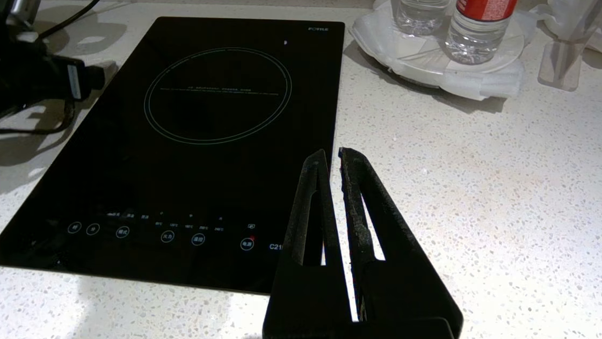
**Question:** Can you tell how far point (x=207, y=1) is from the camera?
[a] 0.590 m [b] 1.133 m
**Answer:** [a]

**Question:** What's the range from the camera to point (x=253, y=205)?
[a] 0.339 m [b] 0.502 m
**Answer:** [a]

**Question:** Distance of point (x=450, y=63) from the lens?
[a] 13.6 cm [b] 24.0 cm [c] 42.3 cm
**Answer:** [c]

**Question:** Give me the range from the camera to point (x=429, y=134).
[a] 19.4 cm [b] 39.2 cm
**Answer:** [b]

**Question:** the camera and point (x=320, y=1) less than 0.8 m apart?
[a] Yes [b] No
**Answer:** [a]

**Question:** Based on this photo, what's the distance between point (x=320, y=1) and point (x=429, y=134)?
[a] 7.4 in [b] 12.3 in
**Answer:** [b]

